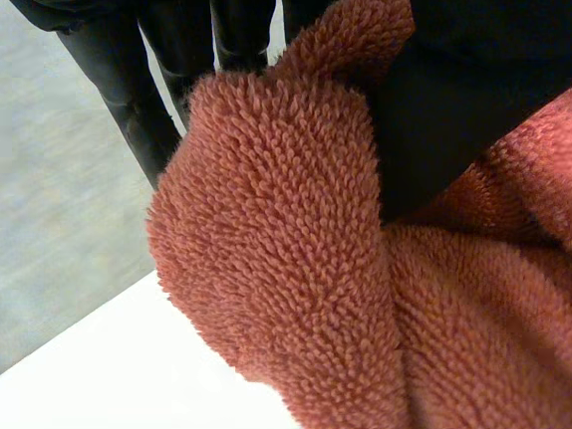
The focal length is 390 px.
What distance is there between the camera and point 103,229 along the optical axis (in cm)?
65.5

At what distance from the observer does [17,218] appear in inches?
23.97

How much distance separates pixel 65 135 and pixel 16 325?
31.8cm

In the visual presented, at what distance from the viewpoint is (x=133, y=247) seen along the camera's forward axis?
67.6 centimetres

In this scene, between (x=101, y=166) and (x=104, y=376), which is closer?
(x=104, y=376)

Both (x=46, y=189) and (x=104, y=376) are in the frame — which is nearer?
(x=104, y=376)

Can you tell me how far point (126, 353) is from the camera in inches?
19.31

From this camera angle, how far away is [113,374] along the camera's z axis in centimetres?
46.5

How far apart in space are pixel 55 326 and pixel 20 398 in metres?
0.142

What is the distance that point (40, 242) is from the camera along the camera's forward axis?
0.626 metres

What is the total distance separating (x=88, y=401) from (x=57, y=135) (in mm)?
390

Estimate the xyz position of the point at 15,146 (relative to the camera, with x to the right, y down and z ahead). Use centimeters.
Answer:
(-39.9, -10.0, 59.0)

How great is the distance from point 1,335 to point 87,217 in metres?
0.233

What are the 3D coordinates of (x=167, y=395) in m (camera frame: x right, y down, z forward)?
(-0.115, 0.176, 0.378)

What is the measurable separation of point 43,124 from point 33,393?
0.382 meters

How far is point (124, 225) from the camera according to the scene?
0.665 metres

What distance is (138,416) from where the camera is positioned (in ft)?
1.227

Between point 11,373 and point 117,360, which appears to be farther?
point 11,373

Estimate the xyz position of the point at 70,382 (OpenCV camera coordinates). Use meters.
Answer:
(-0.275, 0.215, 0.500)

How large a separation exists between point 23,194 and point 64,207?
0.187 feet

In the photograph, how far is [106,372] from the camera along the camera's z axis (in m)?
0.475
